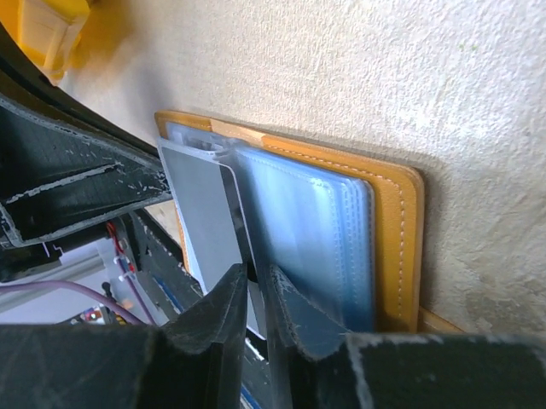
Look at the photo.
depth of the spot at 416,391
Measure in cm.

The depth is 3 centimetres.

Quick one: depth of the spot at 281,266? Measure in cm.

Close to 14 centimetres.

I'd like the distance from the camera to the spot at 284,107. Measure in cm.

12 centimetres.

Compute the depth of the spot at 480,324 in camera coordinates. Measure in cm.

It's about 9 centimetres away.

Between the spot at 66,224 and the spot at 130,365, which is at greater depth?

The spot at 66,224, it's more distant.

